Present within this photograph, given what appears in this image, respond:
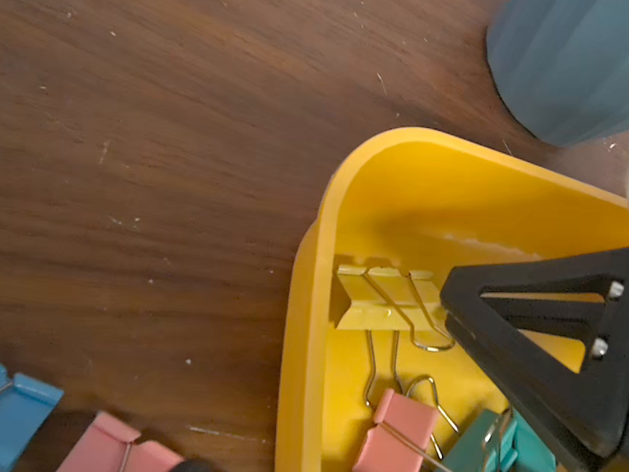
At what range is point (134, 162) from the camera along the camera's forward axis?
215 millimetres

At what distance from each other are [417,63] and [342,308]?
147 millimetres

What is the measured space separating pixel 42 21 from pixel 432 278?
0.193 m

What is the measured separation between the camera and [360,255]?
23.7cm

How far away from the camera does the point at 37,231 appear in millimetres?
200

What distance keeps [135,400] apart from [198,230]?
6.1 centimetres

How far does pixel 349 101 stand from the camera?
0.850 feet

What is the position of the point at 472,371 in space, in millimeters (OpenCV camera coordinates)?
(82, 66, 245)

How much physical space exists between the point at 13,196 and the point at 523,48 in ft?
0.818

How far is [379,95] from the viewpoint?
26.7 cm

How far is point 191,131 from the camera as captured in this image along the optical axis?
226 mm

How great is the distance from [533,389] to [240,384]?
0.114m

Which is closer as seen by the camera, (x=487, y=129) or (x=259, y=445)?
(x=259, y=445)

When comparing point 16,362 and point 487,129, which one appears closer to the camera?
point 16,362

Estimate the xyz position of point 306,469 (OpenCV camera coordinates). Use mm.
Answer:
(0, 61, 147)

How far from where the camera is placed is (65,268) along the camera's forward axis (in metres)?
0.200

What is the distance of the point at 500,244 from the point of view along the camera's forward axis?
269 mm

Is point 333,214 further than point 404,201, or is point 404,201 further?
point 404,201

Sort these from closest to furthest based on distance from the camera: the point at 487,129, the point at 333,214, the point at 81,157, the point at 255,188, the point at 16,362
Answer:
the point at 333,214 < the point at 16,362 < the point at 81,157 < the point at 255,188 < the point at 487,129

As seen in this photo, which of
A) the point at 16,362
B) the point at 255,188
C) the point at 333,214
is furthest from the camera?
the point at 255,188

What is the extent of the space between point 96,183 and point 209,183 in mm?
39

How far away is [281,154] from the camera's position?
0.238 m

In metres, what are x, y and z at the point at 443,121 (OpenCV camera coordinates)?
(0.078, -0.064, 0.281)
